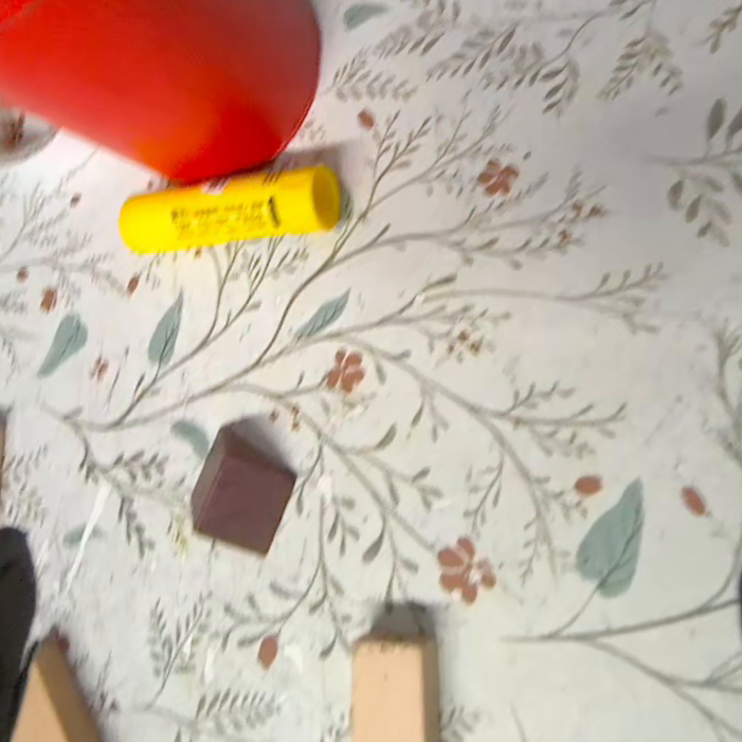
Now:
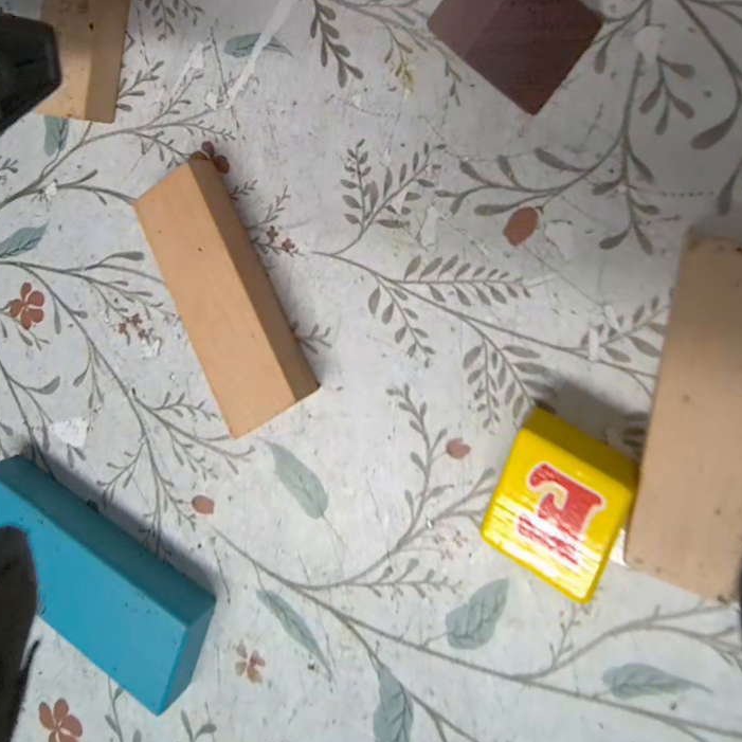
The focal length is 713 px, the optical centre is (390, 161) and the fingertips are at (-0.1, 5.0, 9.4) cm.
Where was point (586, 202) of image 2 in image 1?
[306, 622]
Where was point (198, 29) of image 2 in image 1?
[44, 529]
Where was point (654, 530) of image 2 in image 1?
out of view
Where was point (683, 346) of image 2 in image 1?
[362, 740]
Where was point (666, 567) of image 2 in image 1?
out of view
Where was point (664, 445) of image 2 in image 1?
out of view
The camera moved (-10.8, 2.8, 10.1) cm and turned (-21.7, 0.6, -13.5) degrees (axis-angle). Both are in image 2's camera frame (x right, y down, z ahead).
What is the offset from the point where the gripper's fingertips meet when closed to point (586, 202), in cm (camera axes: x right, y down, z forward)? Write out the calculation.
In image 1: (306, 622)
Lens distortion: small
With the camera's turn undone = (306, 622) rotated by (21.7, -0.6, 13.5) degrees = (249, 277)
Shift in x = 249 − 586 = -337 px
Pixels from centre = 249 − 390 = -141 px
Depth = (focal length × move right − pixels from centre × move ahead) / shift = (713 × (-10.8) − (-141) × 10.1) / (-337) = (-7700.4 − (-1424.1)) / (-337) = -6276.3 / (-337) = 18.6 cm
Right of the camera = (x − centre x) × depth / focal length = (586 − 390) × 18.6 / 713 = 5.1 cm
Down from the camera = (y − centre y) × depth / focal length = (202 − 161) × 18.6 / 713 = 1.1 cm
Offset = (right, down, depth) − fingertips = (5.1, 1.1, 18.6) − (-0.1, 5.0, 9.4) = (5.2, -3.9, 9.2) cm
Between the fingers? no
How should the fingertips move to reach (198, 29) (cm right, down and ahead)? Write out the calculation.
In image 1: (44, 529)
Lens distortion: small
With the camera's turn undone = (44, 529) rotated by (21.7, -0.6, 13.5) degrees = (26, 153)
Shift in x = 26 − 198 = -172 px
Pixels from centre = 26 − 390 = -364 px
Depth = (focal length × move right − pixels from centre × move ahead) / shift = (713 × (-10.8) − (-364) × 10.1) / (-172) = (-7700.4 − (-3676.4)) / (-172) = -4024 / (-172) = 23.4 cm
Right of the camera ≈ -6.3 cm
Down from the camera ≈ -4.1 cm
Offset = (right, down, depth) − fingertips = (-6.3, -4.1, 23.4) − (-0.1, 5.0, 9.4) = (-6.2, -9.1, 14.0) cm
Between the fingers? no
